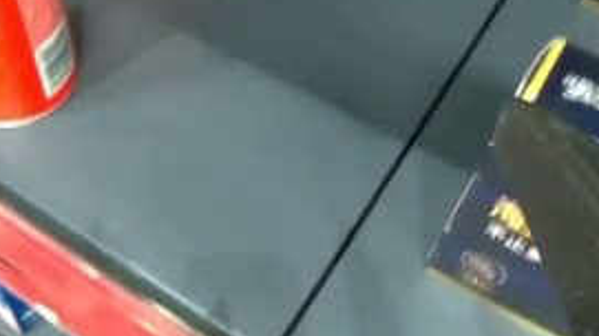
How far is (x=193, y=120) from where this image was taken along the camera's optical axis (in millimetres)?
350

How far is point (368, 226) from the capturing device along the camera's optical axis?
328 mm

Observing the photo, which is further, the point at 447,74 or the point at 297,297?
the point at 447,74

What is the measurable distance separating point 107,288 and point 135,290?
12mm

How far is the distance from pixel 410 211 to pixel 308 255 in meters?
0.05

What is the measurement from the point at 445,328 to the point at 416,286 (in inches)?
0.79

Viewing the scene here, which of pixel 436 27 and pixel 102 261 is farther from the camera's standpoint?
pixel 436 27

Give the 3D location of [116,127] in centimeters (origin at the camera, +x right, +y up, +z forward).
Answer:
(-8.9, 2.0, 34.3)

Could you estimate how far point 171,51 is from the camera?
0.37 meters

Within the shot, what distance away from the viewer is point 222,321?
0.970 ft

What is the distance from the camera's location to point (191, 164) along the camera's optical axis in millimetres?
335

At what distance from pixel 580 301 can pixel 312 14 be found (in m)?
0.31

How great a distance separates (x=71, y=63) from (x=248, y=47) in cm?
9.3

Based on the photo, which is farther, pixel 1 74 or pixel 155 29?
pixel 155 29

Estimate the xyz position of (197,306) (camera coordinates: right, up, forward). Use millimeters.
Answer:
(-42, -57, 298)

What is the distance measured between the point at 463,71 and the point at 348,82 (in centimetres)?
6.0

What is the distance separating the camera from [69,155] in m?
0.33

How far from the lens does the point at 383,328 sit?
30.2 cm

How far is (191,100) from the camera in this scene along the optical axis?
1.166 ft

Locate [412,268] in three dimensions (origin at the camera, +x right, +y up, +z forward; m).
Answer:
(0.046, -0.042, 0.319)

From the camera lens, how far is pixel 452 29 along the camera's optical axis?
0.40m
